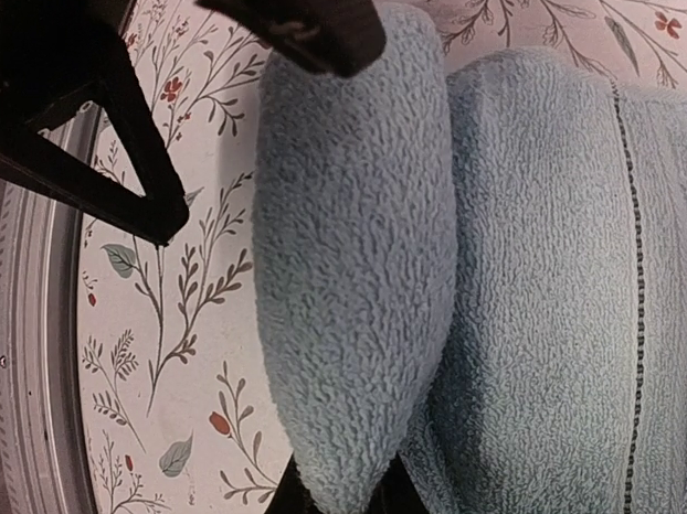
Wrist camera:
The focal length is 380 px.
> Depth estimate for the roll @ (350,266), please. (in mm) A rough figure will do. Spell it out.
seventy-one millimetres
> Which one is closer up, the spot at pixel (305,332) or the spot at pixel (509,52)?
the spot at pixel (305,332)
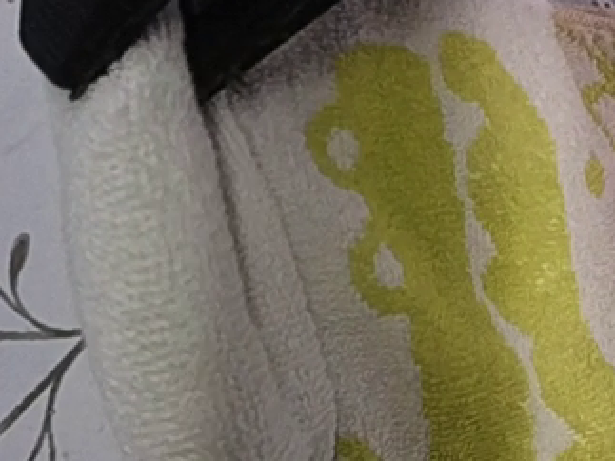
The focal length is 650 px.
> Depth estimate for the spot at pixel (267,261), please. (in mm) A rough figure will do. Spell it out.
ninety-three millimetres
> Which one is closer up, the spot at pixel (197,101) or the yellow-green towel @ (454,315)?
the spot at pixel (197,101)
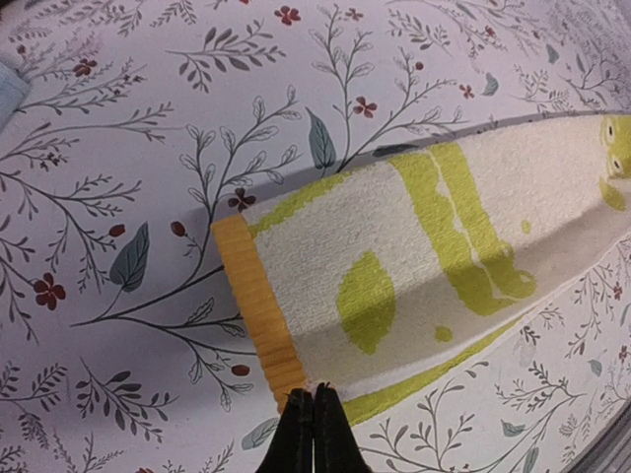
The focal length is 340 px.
> Depth estimate for the spot at pixel (577,363), please. (in mm) A rough figure will do. Spell it out.
one hundred ninety millimetres
> Which one is closer up, the orange ribbed hem @ (258,305) or the spot at pixel (154,81)?
the orange ribbed hem @ (258,305)
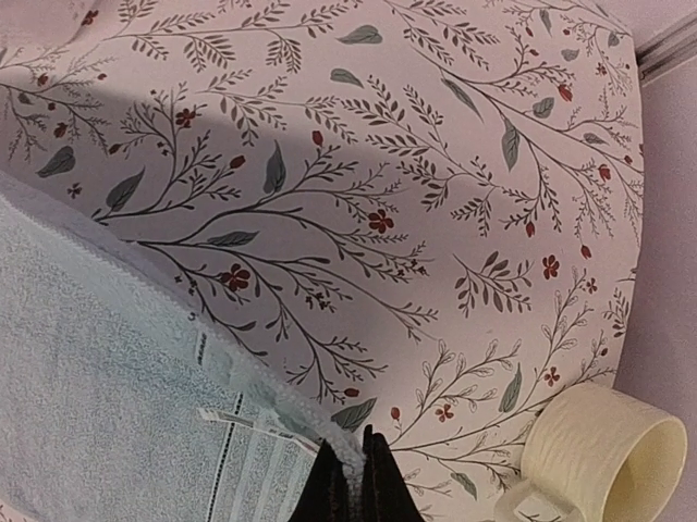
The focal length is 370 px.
> Depth estimate for the spot at pixel (600,485), please. (in mm) A rough figure will do. Spell it out.
one hundred forty-six millimetres
